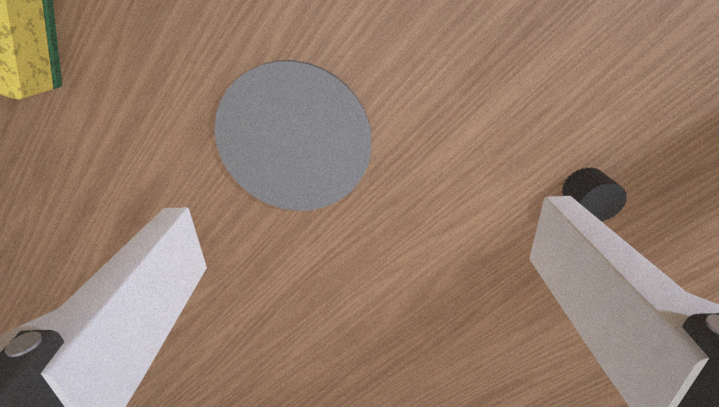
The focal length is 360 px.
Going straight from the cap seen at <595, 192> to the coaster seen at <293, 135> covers 181 mm.
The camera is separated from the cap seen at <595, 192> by 210 mm.
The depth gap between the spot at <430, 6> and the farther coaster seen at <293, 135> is 32 mm.
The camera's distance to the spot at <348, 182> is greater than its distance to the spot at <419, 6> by 47 mm.
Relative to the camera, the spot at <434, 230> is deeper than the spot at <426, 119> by 39 mm.
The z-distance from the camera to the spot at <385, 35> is 190 mm.
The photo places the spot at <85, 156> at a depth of 229 mm.
